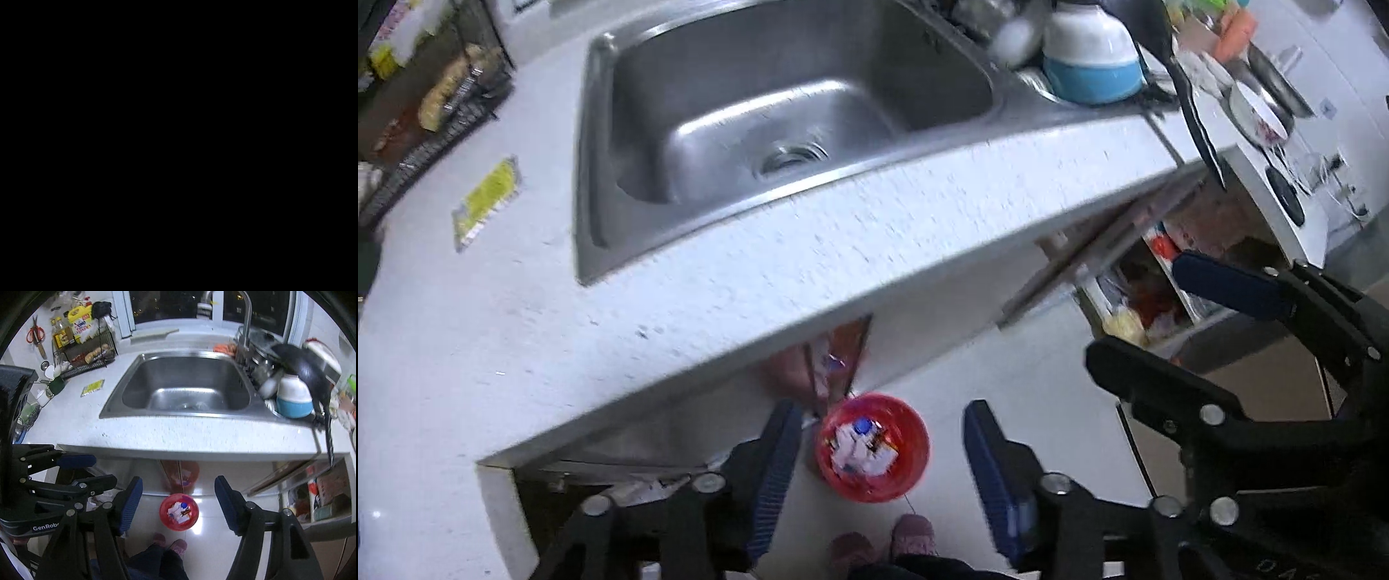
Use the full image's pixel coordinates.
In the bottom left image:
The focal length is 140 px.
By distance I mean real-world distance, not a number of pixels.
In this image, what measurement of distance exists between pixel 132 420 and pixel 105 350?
52.2cm

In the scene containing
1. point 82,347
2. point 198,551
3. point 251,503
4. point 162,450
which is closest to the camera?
point 251,503

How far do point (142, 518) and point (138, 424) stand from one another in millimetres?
811

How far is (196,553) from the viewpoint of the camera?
70.4cm

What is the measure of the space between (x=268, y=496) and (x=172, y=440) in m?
1.050

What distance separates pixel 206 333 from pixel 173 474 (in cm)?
71.8

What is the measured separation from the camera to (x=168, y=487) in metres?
0.727

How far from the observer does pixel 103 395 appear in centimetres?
39.2

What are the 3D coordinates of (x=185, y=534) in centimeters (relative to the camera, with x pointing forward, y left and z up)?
(79.1, -3.7, -64.0)

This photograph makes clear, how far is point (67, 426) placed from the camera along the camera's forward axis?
327 mm

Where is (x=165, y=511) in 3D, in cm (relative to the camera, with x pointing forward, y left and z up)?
(77.1, 8.9, -43.1)

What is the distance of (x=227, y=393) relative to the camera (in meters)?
0.536

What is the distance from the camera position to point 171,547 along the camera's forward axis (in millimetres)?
688

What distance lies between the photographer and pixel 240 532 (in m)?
0.065

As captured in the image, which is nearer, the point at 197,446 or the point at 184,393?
the point at 197,446

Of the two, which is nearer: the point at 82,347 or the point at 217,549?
the point at 82,347

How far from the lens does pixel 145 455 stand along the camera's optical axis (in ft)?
0.978
